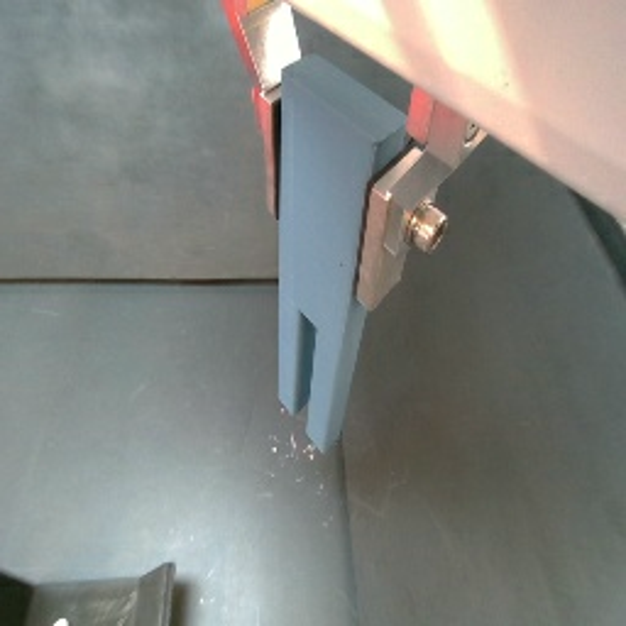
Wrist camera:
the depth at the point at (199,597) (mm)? 264 millimeters
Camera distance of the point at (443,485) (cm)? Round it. 24 centimeters
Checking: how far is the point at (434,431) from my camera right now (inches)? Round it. 10 inches
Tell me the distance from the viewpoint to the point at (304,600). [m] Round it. 0.26 meters
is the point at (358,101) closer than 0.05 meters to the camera no
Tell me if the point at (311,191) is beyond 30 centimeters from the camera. no
